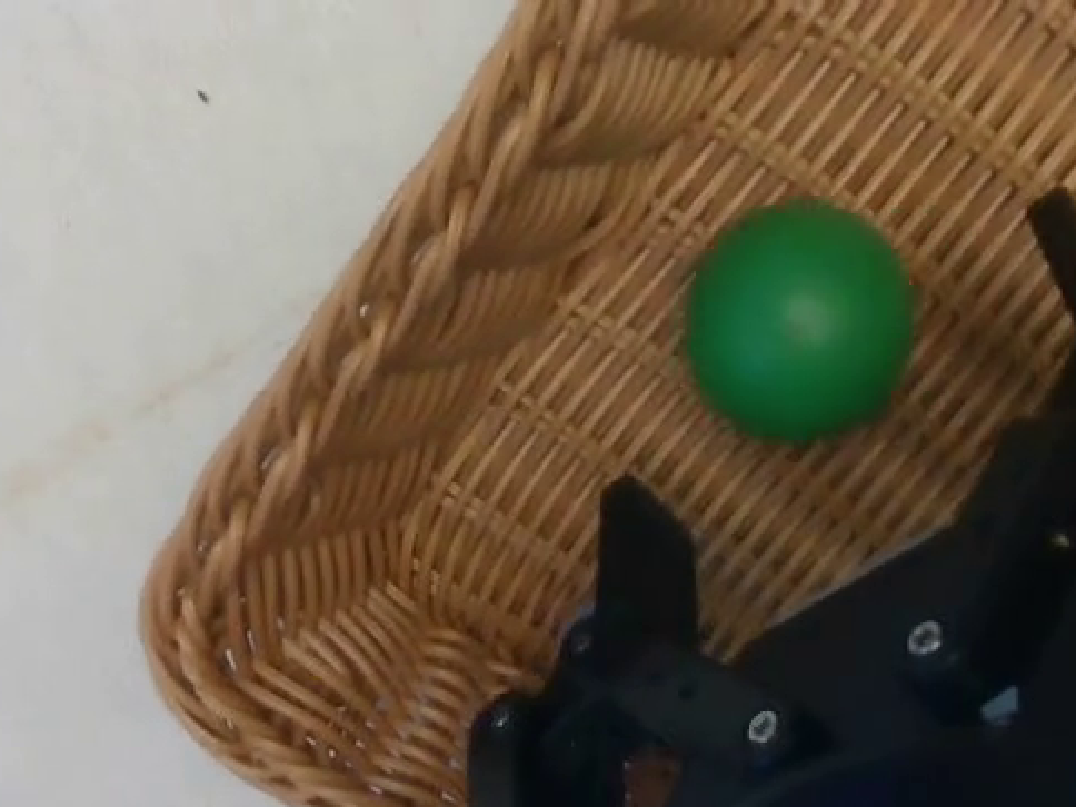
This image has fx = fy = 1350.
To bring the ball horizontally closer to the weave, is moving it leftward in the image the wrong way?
no

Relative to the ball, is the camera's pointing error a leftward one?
yes

